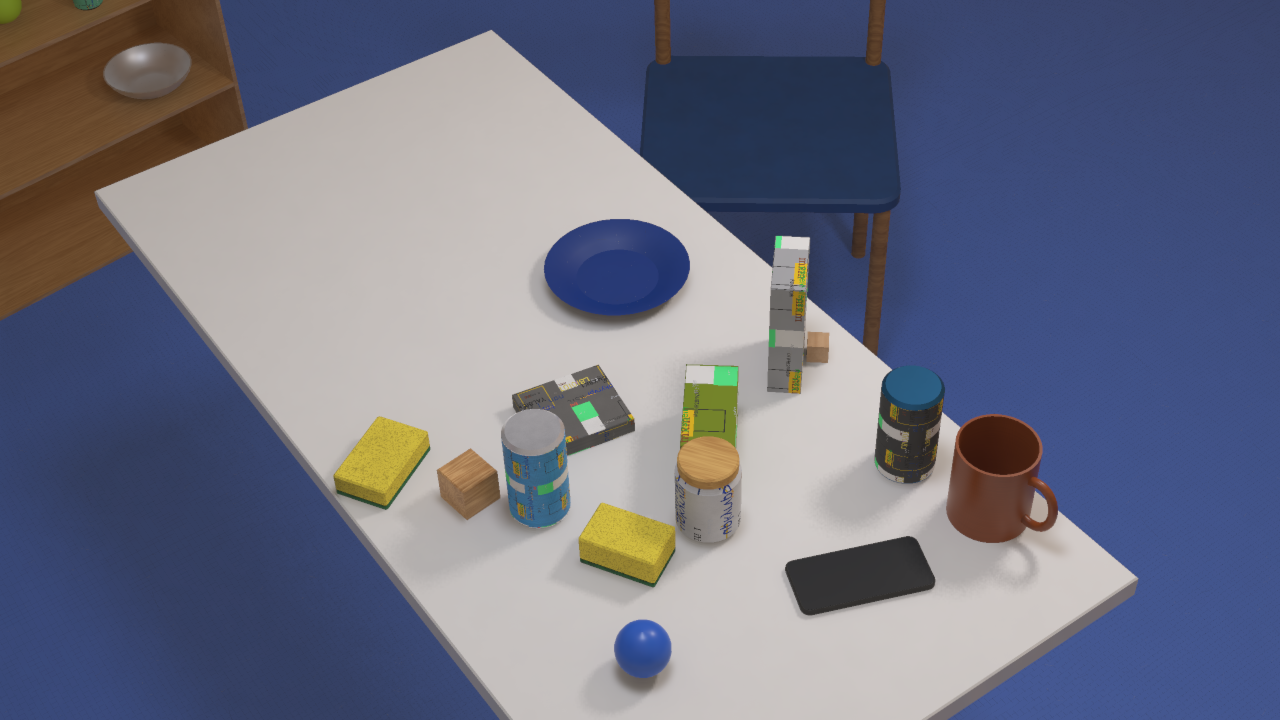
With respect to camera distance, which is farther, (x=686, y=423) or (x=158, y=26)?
(x=158, y=26)

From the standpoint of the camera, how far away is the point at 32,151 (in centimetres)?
341.1

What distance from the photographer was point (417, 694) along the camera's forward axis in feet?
9.220

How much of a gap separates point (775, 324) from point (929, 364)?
141.1 centimetres

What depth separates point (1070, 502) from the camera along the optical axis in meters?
3.059

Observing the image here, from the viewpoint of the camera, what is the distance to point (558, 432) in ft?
5.987

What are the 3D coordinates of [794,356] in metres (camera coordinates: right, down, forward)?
(0.172, -0.004, 1.985)

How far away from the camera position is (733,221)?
3621 mm

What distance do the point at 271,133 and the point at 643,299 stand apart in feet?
2.019

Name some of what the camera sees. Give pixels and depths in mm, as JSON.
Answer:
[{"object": "can", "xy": [536, 468], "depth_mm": 1822}, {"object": "plate", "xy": [617, 267], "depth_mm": 2184}]

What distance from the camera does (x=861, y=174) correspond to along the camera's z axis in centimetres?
298.5

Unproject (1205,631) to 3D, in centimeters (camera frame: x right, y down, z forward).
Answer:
(90.8, 43.6, 285.7)

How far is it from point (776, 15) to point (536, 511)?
2.514m

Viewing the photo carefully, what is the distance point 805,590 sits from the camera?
181.4 centimetres

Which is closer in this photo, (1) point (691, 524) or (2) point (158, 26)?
(1) point (691, 524)

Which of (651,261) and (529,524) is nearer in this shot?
(529,524)

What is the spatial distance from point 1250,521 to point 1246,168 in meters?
0.983

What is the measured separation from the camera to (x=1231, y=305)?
3402 millimetres
